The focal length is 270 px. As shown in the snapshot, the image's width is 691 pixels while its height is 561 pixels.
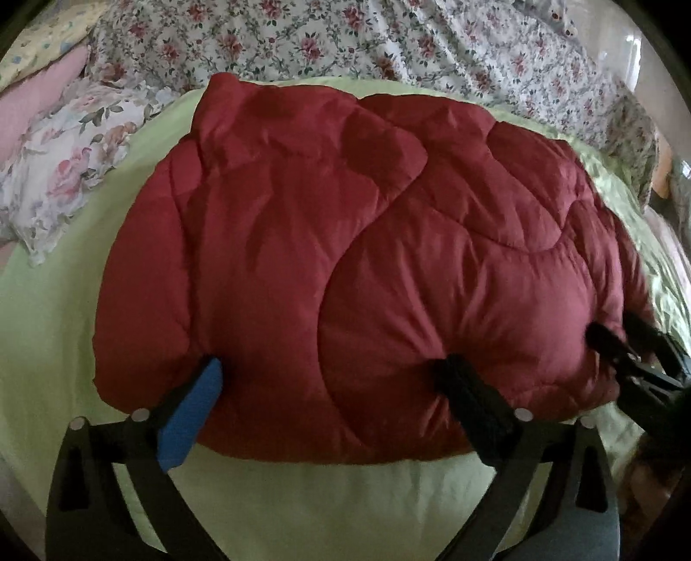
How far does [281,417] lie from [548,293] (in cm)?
14.0

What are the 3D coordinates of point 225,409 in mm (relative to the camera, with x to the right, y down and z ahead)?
(-47, 55, 100)

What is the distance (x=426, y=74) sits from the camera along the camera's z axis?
14.91 inches

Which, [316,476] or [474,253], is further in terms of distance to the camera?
[316,476]

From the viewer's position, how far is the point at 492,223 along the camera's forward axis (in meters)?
0.120

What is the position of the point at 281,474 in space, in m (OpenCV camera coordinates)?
(-0.033, 0.123, 0.136)

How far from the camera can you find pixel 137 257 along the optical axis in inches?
4.64

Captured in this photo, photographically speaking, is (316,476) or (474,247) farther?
(316,476)

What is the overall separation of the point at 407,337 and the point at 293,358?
1.76 inches

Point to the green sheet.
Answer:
(52, 328)

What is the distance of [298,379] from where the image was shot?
9.8 cm

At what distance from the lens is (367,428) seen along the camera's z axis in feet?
0.322

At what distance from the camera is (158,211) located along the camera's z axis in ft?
0.431

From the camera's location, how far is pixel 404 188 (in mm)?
133

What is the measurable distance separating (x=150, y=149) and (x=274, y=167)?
346 millimetres

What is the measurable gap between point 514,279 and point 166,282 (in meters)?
0.167

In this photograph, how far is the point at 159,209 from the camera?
0.132m

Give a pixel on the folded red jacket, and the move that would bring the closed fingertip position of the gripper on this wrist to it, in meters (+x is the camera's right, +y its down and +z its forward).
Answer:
(367, 268), offset (0.014, -0.041, -0.021)

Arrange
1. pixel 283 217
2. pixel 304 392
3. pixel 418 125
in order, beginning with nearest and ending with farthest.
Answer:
pixel 304 392, pixel 283 217, pixel 418 125
